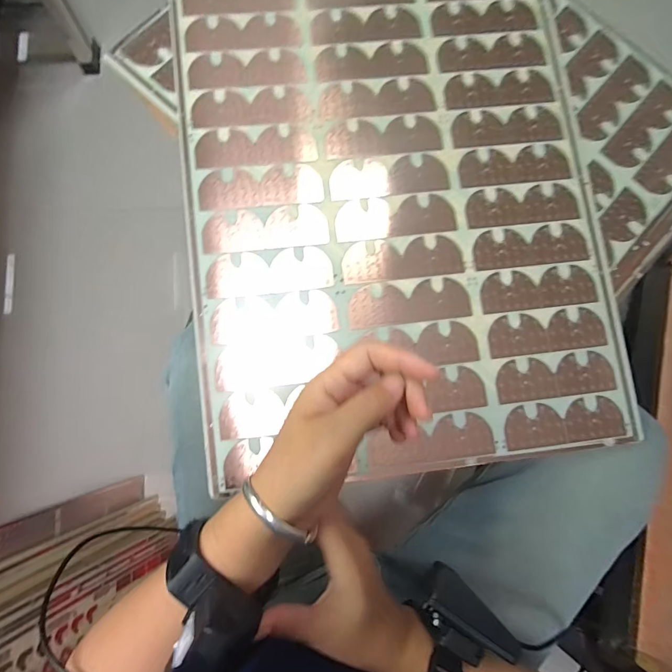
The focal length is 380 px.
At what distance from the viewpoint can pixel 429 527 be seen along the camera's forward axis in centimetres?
48.6

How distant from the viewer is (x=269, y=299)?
13.89 inches

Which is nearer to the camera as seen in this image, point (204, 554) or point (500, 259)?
point (204, 554)

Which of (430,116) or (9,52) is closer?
(430,116)

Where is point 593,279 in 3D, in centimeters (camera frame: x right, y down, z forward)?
(24.9, -5.4, 39.5)

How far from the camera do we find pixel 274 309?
352 millimetres

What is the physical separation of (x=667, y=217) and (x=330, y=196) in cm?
35.0

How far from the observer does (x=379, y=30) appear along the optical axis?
0.41 metres

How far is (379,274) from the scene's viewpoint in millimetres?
369

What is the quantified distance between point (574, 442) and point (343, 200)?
314mm

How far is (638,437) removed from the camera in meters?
0.38

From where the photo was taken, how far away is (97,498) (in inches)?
24.21

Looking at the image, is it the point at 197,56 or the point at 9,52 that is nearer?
the point at 197,56

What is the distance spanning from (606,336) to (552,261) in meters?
0.09

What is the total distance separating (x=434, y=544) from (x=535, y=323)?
0.29 meters

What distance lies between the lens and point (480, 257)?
38.5 cm

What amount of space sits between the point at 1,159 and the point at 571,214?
1.14 meters

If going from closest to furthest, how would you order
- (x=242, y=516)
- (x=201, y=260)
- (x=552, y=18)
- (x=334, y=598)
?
1. (x=242, y=516)
2. (x=334, y=598)
3. (x=201, y=260)
4. (x=552, y=18)

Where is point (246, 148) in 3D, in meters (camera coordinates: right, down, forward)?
(-0.089, -0.182, 0.372)

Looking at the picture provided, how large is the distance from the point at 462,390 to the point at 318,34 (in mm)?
385

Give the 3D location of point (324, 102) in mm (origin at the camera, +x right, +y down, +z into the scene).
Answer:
(-14, -232, 388)

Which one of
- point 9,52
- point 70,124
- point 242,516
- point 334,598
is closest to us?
point 242,516

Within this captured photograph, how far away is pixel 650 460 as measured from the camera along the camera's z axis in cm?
38.4
